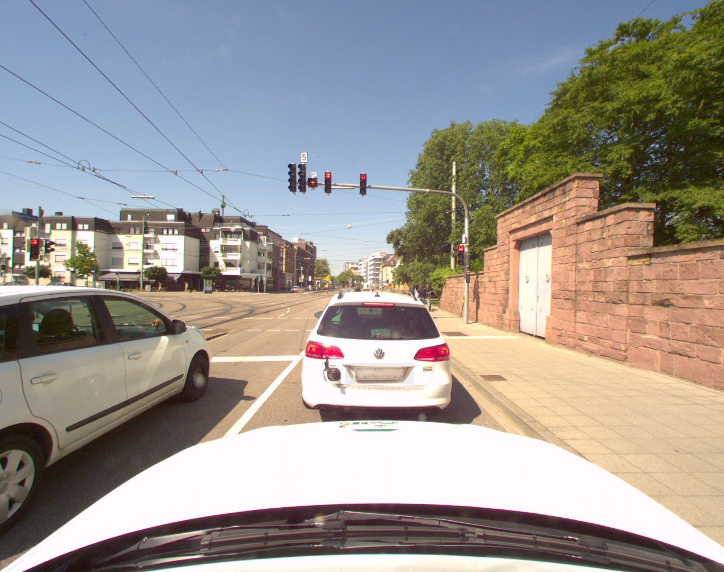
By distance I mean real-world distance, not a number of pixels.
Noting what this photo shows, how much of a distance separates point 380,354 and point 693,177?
17.6 meters

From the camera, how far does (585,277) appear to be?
758 centimetres

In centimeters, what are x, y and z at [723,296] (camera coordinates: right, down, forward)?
(469, 13, 467)

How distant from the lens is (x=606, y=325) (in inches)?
270

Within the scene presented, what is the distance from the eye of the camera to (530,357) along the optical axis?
23.3 ft

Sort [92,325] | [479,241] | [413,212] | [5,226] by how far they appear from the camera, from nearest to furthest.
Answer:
1. [92,325]
2. [479,241]
3. [413,212]
4. [5,226]

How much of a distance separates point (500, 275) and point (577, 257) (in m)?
4.44

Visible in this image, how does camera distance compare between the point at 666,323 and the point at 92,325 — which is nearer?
the point at 92,325

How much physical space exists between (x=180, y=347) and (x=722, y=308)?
273 inches

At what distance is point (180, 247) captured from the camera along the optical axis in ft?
214

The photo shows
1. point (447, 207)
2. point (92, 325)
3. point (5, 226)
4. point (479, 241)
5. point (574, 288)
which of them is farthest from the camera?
point (5, 226)

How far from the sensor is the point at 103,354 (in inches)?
124

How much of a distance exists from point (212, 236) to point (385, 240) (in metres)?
52.3

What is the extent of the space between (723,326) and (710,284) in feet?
1.84

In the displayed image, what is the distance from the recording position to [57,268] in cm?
6155

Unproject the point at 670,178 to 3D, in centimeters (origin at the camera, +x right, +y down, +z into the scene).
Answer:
(1066, -365, 1239)

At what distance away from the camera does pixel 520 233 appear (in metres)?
11.0

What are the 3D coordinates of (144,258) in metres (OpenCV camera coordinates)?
(-39.28, -4.88, 65.35)

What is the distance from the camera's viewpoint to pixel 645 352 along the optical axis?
19.6ft

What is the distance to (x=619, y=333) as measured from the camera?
21.4 feet

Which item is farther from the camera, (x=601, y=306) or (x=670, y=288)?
(x=601, y=306)

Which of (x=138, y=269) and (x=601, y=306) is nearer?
(x=601, y=306)

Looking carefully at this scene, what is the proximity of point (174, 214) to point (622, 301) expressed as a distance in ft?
246
